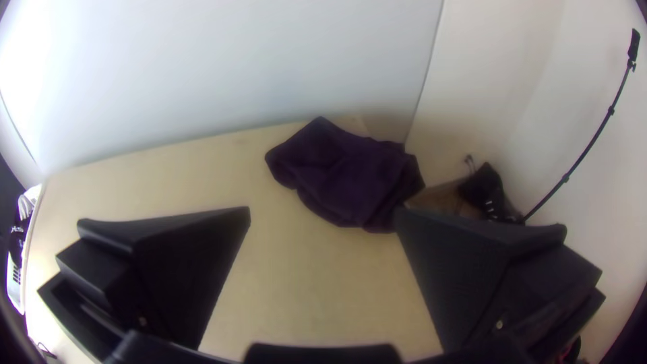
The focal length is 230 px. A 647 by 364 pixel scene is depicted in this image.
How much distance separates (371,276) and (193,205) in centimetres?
36.2

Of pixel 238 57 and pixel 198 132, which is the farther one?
pixel 198 132

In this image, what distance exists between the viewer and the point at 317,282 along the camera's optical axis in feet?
1.072

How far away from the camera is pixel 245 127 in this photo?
0.691 meters

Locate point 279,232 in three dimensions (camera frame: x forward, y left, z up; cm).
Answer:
(38.5, 7.8, -13.7)

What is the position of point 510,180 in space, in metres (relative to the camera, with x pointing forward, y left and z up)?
(1.256, -1.337, -0.189)

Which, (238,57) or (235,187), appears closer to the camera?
(235,187)

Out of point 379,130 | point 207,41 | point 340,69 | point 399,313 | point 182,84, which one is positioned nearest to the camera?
point 399,313

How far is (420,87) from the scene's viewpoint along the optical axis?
755 mm

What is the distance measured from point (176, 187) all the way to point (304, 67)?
17.63 inches

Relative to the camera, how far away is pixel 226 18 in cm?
44.9

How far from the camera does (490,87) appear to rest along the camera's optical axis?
32.61 inches

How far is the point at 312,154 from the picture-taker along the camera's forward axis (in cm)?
45.6

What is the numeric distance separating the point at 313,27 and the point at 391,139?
0.553 meters

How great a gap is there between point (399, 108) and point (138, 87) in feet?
2.839

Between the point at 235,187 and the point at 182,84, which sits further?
the point at 182,84

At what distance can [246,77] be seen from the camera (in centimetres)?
57.8

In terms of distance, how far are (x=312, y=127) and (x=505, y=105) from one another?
1116mm

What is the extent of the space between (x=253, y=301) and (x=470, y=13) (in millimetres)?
963

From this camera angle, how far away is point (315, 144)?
47.7cm

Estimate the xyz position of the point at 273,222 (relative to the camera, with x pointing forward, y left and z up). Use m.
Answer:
(0.399, 0.092, -0.122)

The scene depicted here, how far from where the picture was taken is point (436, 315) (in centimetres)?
6.5

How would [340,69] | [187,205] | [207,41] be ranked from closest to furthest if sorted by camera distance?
1. [187,205]
2. [207,41]
3. [340,69]
